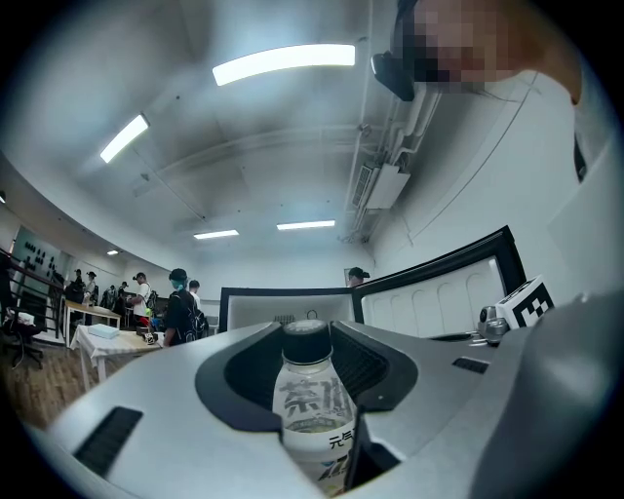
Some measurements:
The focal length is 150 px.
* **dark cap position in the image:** [307, 342]
